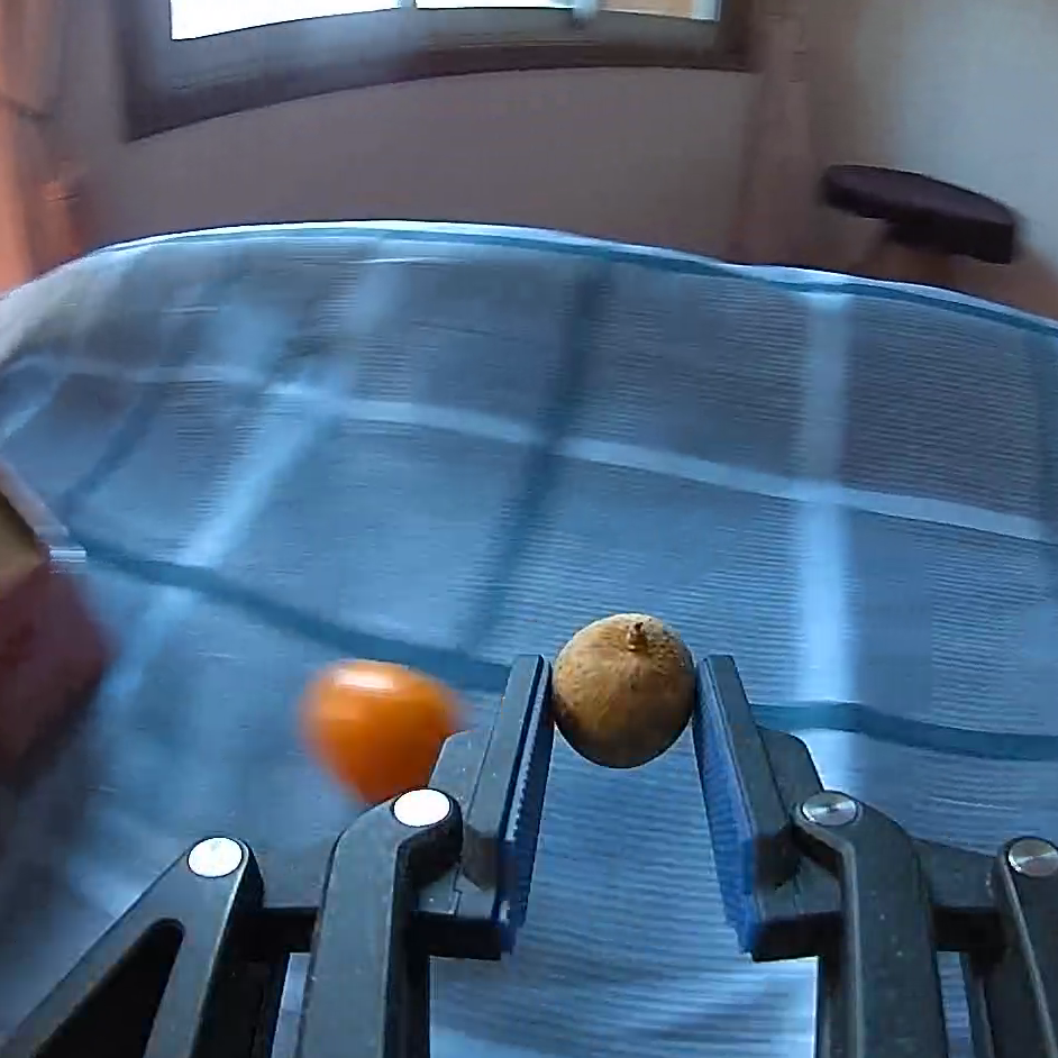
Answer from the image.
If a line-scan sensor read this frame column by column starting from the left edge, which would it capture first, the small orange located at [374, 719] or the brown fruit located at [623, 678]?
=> the small orange
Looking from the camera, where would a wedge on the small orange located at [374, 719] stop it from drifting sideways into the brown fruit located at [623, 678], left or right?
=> right
